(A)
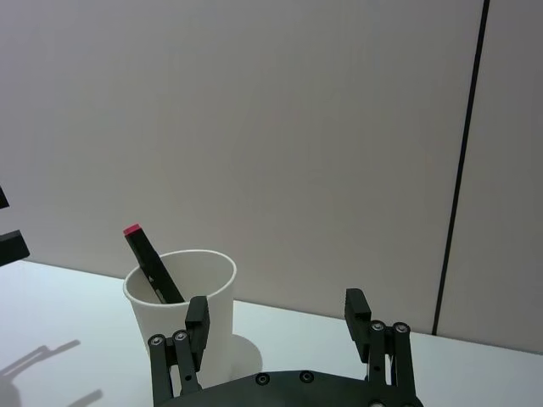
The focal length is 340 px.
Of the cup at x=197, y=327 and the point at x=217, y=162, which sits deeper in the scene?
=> point at x=217, y=162
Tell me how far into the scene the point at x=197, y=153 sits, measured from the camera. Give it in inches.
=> 14.9
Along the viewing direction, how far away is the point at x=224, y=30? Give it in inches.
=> 12.7
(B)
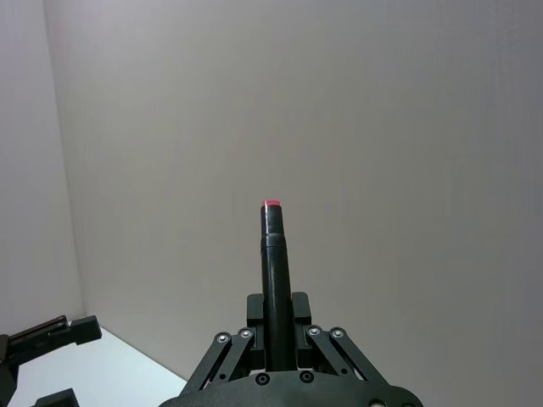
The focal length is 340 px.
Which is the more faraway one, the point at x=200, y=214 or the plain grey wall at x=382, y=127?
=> point at x=200, y=214
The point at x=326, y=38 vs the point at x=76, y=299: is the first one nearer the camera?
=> yes
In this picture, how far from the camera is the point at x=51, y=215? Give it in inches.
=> 26.9
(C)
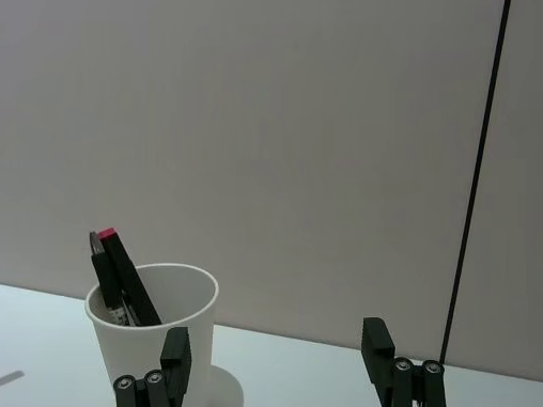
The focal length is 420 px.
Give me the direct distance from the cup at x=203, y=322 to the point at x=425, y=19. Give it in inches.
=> 10.3
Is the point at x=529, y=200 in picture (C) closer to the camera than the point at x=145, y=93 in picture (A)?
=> yes
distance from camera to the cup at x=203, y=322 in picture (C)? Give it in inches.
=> 10.6
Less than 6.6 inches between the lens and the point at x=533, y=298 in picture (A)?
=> no
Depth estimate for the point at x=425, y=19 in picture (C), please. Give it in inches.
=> 11.9
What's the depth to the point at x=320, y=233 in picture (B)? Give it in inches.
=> 11.5
